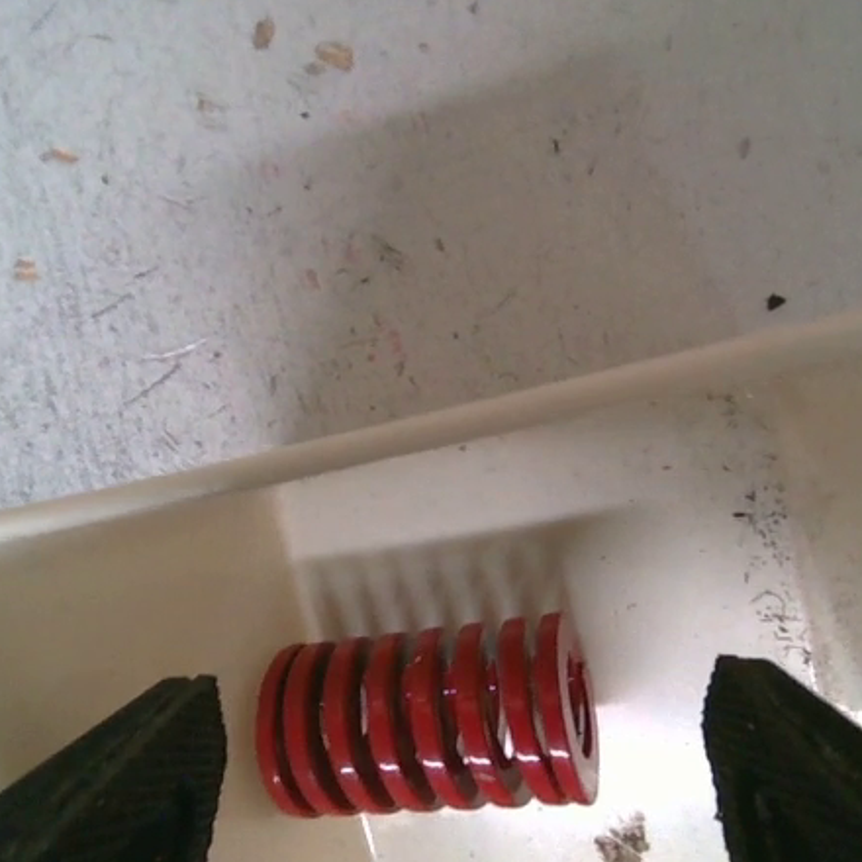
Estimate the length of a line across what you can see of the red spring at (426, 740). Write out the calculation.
Actual size ~ 2.8 cm
Edges: (416, 635), (433, 809)
Size in the image = sqrt((433 - 416)**2 + (809 - 635)**2) = 175 px
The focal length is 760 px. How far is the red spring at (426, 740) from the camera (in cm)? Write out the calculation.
Distance = focal length * actual size / size in the image = 760 * 2.8 / 175 = 12.2 cm
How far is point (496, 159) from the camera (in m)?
0.13
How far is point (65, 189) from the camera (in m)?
0.15
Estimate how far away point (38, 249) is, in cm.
15.4
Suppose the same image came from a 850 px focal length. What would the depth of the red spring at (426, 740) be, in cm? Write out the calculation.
Distance = focal length * actual size / size in the image = 850 * 2.8 / 175 = 13.6 cm
